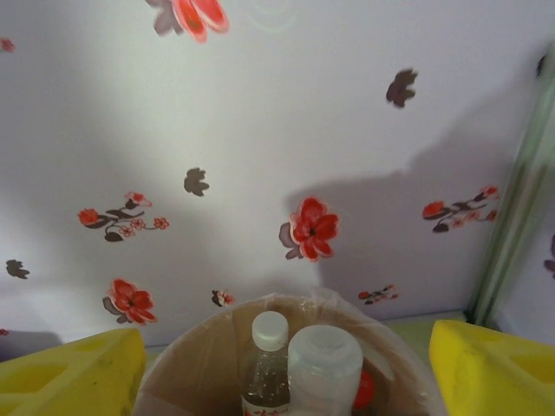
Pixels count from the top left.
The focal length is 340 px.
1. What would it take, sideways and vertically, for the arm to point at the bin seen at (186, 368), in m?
left: 0.086 meters / down: 0.186 meters
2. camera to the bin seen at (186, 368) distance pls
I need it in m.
0.303 meters
